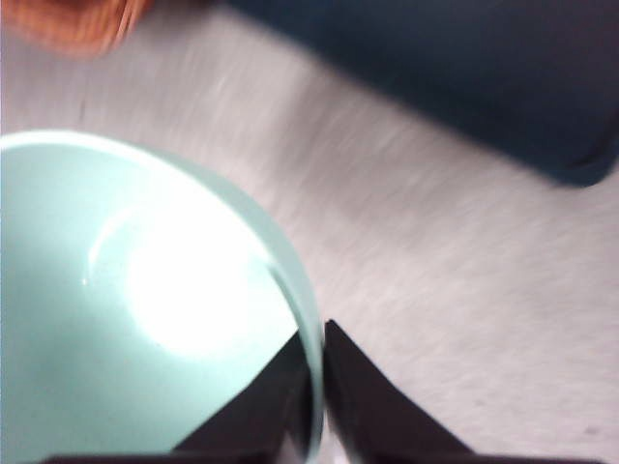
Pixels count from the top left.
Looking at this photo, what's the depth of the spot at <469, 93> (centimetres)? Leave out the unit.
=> 25.5
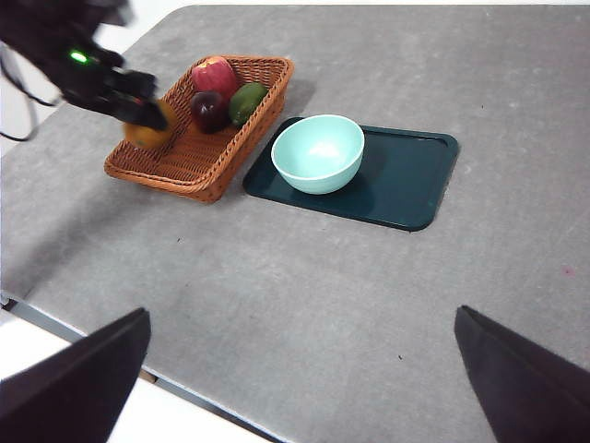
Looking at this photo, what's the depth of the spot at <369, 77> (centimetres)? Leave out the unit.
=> 69.3
